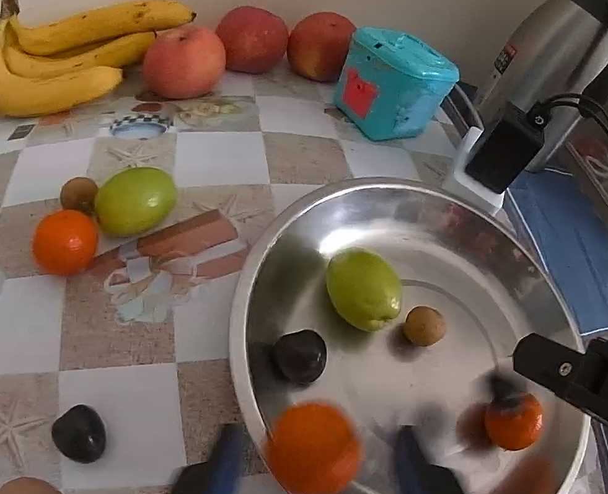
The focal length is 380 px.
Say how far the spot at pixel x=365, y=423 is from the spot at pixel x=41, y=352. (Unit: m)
approximately 0.180 meters
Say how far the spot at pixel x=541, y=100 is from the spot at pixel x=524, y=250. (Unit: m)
approximately 0.222 meters
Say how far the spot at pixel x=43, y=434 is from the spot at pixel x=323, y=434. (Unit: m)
approximately 0.143 meters
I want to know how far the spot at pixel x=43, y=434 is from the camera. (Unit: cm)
approximately 14.0 centimeters
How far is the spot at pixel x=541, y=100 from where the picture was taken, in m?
approximately 0.343 meters
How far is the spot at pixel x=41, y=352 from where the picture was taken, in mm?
approximately 163 millimeters
